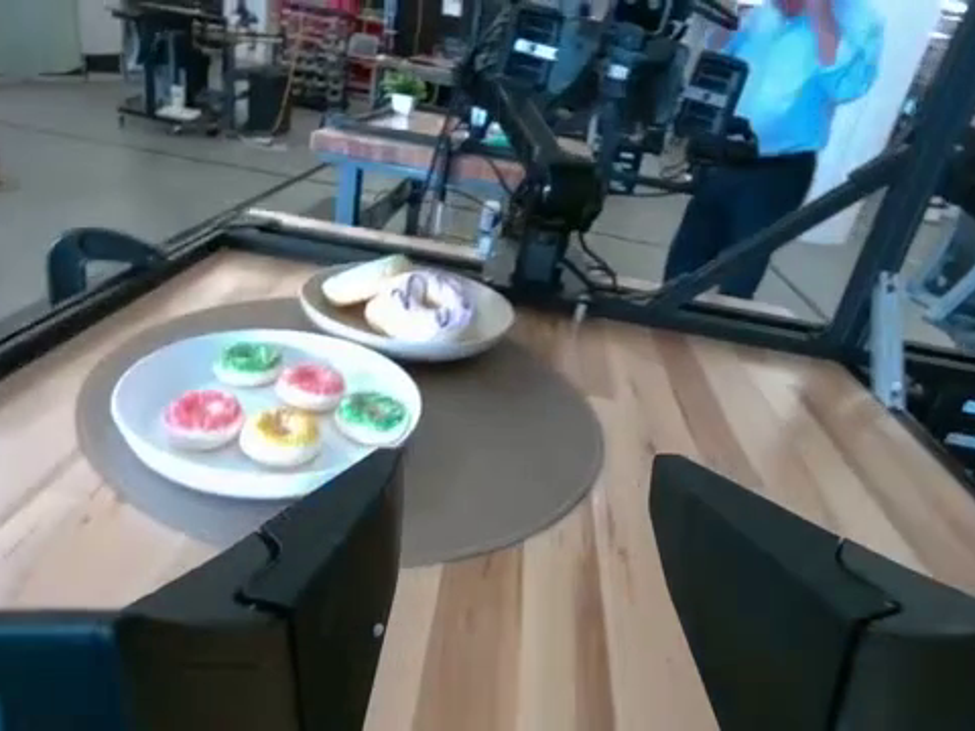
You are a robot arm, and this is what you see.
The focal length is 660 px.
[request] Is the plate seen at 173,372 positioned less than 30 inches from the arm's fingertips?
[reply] Yes.
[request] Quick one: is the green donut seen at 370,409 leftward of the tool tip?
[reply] Yes.
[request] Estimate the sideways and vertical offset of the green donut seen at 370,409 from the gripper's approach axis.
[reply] 3.6 inches left and 5.0 inches down.
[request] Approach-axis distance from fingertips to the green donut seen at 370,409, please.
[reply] About 13.1 inches.
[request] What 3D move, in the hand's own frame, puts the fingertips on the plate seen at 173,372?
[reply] 9.3 inches left, 4.2 inches down and 13.8 inches forward.
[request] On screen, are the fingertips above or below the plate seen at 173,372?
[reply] Below.
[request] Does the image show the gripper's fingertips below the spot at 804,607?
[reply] No.
